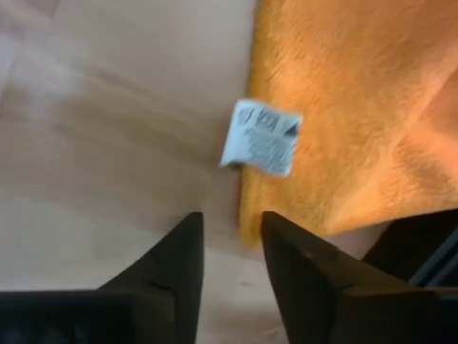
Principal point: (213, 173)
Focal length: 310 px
### Give the vector from the gripper fingertips to the white care label in m, in the camera frame with x right, y down, z forward.
0.004, -0.030, -0.021

